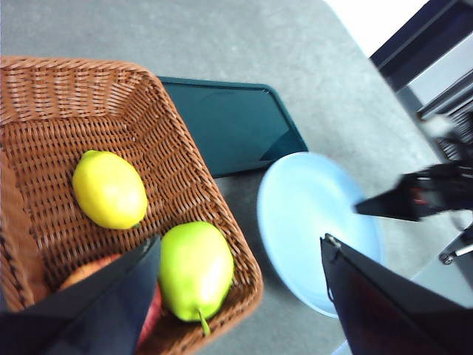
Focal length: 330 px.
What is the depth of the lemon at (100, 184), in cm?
28.6
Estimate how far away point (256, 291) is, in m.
0.317
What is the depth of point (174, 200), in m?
0.364
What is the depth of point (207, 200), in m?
0.349
